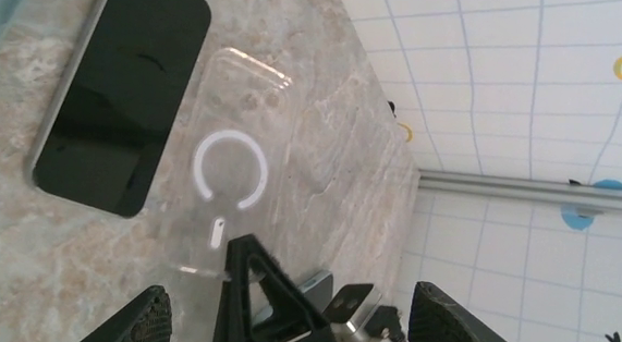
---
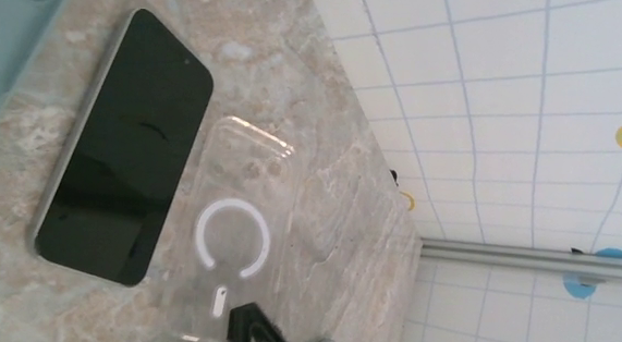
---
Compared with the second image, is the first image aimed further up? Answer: no
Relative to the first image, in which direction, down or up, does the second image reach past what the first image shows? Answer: up
